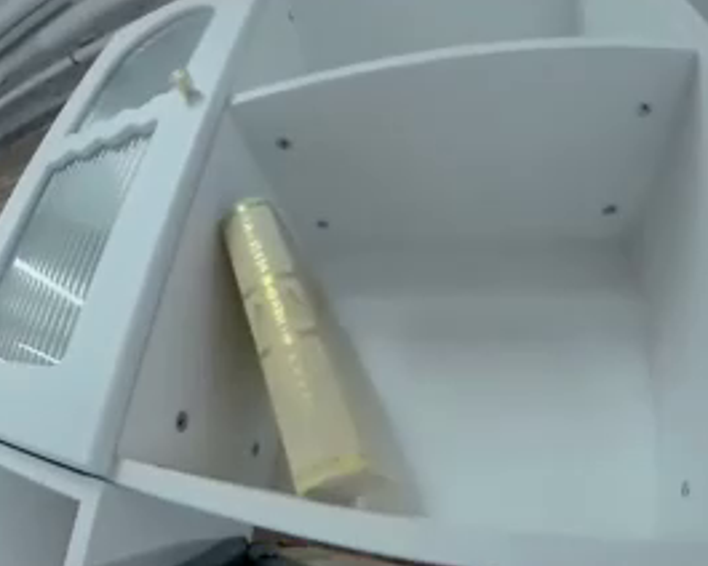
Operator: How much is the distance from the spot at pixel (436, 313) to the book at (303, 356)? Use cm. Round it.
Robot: The vector from the spot at pixel (436, 313) to the book at (303, 356) has a length of 25 centimeters.
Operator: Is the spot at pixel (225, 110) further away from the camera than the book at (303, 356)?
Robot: Yep
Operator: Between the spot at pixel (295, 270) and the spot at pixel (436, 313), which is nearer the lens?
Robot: The nearer to the camera, of the spot at pixel (436, 313) and the spot at pixel (295, 270), is the spot at pixel (295, 270).
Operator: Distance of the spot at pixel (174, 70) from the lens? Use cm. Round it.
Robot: In camera coordinates, the spot at pixel (174, 70) has a depth of 40 centimeters.
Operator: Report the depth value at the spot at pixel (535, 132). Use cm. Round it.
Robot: The camera sees the spot at pixel (535, 132) at a depth of 35 centimeters.
